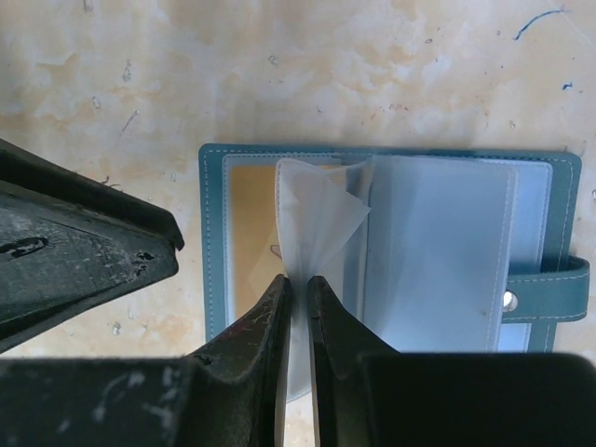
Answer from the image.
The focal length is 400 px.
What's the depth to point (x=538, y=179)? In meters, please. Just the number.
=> 0.159
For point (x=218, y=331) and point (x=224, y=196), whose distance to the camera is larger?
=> point (x=218, y=331)
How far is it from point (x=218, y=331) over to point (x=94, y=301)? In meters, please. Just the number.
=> 0.110
